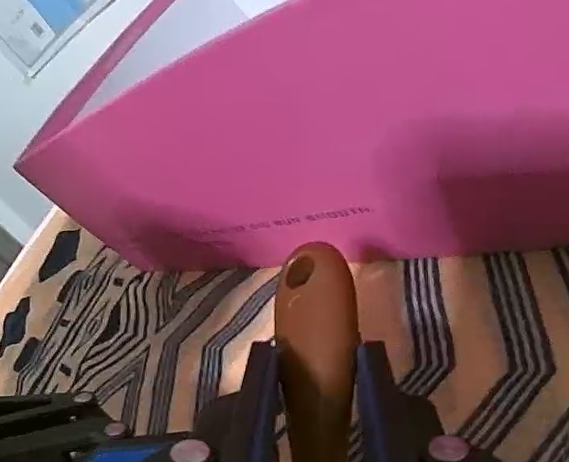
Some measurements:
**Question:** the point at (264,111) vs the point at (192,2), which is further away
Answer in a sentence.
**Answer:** The point at (192,2) lies farther out.

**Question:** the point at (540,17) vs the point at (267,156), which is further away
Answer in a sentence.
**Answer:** The point at (267,156) lies farther out.

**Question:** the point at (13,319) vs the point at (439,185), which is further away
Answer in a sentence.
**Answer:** The point at (13,319) lies farther out.

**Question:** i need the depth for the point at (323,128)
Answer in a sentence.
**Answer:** The camera is 139 mm from the point at (323,128).

